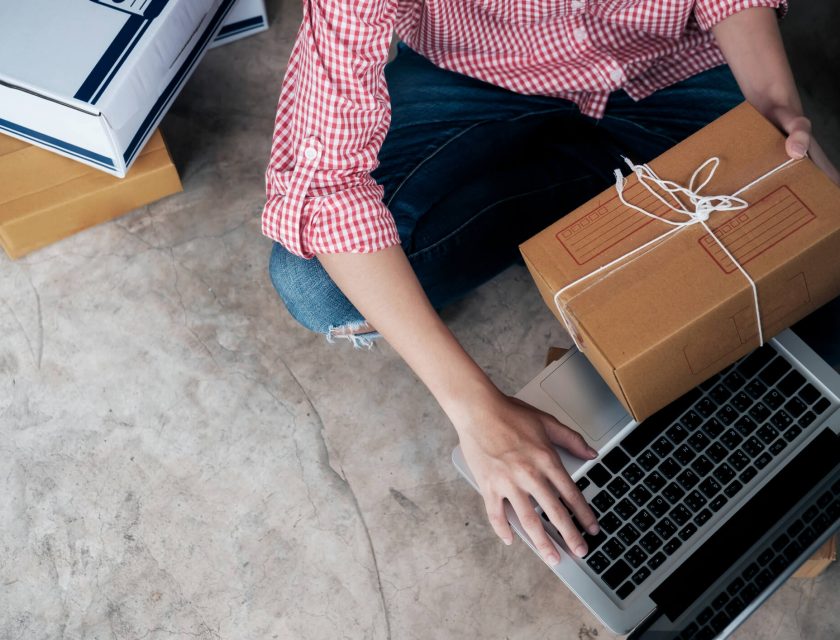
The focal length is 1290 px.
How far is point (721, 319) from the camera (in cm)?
100.0
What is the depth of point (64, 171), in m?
1.47
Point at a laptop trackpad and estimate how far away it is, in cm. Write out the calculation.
Pixel: (585, 397)
Opposite edges: (558, 367), (612, 429)
Size in the image = sqrt((612 - 558)^2 + (429 - 367)^2) = 82 px
Physical size ≈ 7.1 cm
Distance from the camera = focal length * physical size / size in the image = 1290 * 7.1 / 82 = 111.7 cm
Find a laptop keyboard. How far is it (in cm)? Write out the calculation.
Pixel: (692, 465)
Opposite edges: (584, 561), (794, 369)
Size in the image = sqrt((794 - 584)^2 + (561 - 369)^2) = 285 px
Physical size ≈ 23.9 cm
Distance from the camera = focal length * physical size / size in the image = 1290 * 23.9 / 285 = 108.2 cm
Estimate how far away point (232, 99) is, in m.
1.64
